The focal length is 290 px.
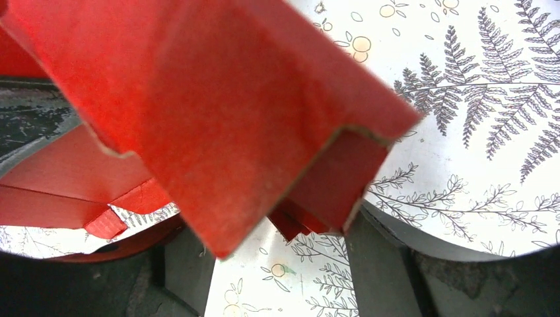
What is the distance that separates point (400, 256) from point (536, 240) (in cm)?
11.8

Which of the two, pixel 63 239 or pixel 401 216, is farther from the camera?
pixel 63 239

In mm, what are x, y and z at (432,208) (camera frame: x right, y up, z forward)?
(81, -25, 154)

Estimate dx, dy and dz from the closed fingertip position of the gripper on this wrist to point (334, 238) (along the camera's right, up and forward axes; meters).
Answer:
(0.031, -0.027, 0.017)

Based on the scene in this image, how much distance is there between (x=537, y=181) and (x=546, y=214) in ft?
0.053

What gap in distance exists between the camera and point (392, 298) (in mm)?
79

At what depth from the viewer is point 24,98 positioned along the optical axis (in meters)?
0.077

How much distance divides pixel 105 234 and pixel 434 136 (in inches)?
8.09

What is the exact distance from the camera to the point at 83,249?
216mm

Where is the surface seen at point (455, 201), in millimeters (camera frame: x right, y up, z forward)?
(92, -21, 151)

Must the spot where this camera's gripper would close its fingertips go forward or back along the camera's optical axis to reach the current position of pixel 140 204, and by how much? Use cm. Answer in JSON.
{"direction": "forward", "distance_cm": 3.6}

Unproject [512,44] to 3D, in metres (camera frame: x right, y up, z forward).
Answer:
(0.122, 0.062, 0.149)

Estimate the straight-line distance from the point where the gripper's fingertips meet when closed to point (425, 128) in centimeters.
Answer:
8.9

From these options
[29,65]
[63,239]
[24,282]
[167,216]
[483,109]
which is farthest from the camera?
[63,239]

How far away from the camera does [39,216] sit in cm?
14.3

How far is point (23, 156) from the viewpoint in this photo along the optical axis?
9.1cm

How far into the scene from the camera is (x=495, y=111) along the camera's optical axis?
149 mm

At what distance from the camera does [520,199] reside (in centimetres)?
14.3

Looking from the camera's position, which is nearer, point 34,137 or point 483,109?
point 34,137

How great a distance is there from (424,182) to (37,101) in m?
0.168

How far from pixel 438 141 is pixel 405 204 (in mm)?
39

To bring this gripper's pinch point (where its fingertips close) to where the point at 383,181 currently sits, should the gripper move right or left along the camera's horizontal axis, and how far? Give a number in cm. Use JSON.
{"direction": "right", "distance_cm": 5.8}

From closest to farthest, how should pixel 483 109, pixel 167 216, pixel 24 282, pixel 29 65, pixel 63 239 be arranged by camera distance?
pixel 24 282 → pixel 29 65 → pixel 483 109 → pixel 167 216 → pixel 63 239

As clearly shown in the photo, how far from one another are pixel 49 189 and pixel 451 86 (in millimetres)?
210

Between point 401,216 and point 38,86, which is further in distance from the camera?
point 401,216

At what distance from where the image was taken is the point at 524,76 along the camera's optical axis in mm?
147

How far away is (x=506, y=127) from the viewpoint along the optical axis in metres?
0.147
